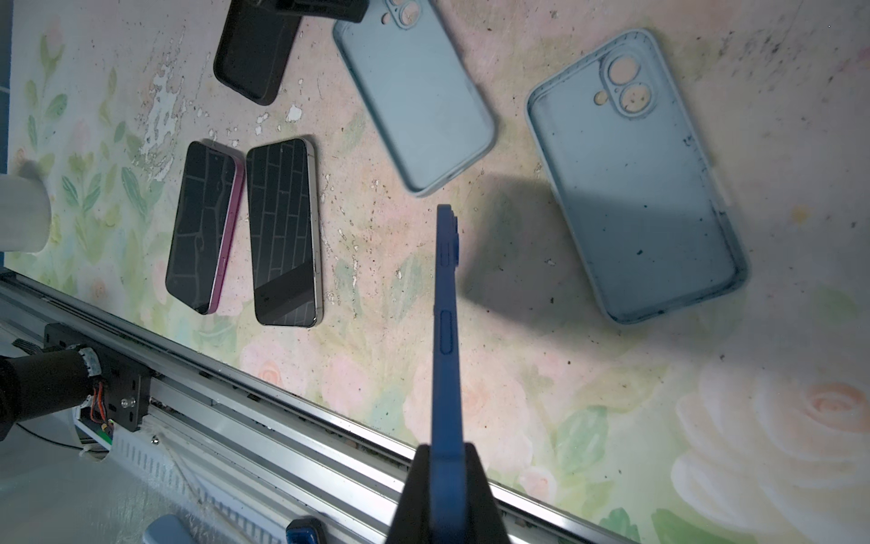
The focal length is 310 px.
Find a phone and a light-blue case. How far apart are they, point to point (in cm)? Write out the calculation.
Phone: at (282, 180), depth ~ 25.7 cm
Light-blue case: at (626, 165), depth ~ 18.5 cm
Difference across the image ~ 24.6 cm
Depth difference = 25.7 - 18.5 = 7.2 cm
Straight-line distance = sqrt(difference across the image**2 + depth difference**2) = sqrt(24.6**2 + 7.2**2) = 25.6 cm
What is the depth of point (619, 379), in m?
0.19
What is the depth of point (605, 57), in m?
0.19
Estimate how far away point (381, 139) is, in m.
0.23
